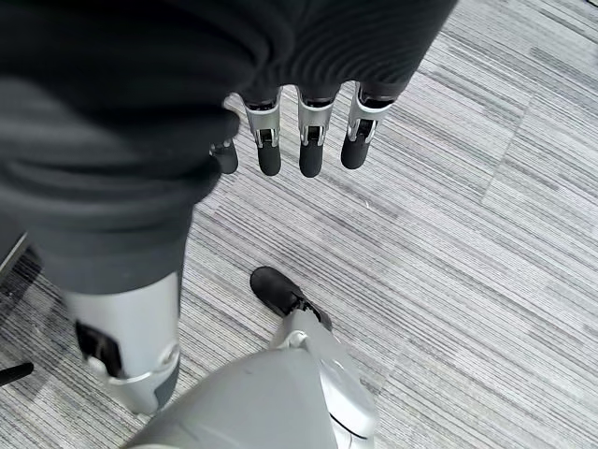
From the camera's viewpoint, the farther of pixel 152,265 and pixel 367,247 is pixel 367,247.
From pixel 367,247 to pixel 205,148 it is 574 mm.
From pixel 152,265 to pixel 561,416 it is 824 mm.
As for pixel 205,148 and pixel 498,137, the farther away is pixel 498,137.
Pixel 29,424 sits 573 mm from the camera.
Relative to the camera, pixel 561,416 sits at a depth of 564 mm.
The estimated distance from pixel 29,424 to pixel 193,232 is 488 mm.
